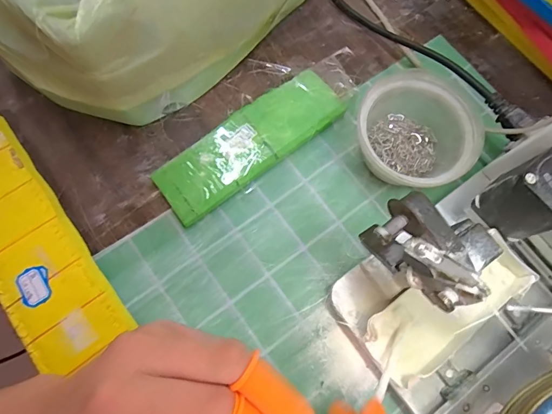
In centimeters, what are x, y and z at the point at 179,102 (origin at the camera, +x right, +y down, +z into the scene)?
(-9.1, -9.7, 34.5)

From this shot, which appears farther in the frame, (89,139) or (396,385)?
(89,139)

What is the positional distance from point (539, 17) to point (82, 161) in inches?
17.12

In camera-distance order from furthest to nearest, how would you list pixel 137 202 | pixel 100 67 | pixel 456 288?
pixel 137 202 → pixel 100 67 → pixel 456 288

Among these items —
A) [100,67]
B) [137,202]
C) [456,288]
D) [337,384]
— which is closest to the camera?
[456,288]

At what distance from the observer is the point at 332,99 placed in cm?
34.8

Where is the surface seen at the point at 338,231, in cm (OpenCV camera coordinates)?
(5.5, 2.2, 32.4)

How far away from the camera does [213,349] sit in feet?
0.576

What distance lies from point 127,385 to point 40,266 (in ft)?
0.547

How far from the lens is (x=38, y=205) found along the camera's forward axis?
294 mm

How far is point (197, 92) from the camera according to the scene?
349 mm

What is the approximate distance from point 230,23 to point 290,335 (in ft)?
0.873

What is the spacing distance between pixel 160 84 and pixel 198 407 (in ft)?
0.847

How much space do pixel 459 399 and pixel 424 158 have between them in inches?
7.40

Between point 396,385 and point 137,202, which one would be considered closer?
point 396,385

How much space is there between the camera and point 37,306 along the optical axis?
275 mm

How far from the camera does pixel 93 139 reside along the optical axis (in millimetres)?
332

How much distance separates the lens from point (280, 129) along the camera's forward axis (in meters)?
0.333

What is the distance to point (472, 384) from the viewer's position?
0.260 m

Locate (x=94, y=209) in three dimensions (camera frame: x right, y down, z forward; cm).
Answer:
(-15.6, 0.3, 31.8)

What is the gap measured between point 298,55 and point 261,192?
152 millimetres

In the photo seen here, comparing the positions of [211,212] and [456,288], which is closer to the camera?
[456,288]

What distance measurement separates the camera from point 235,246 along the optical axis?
314mm
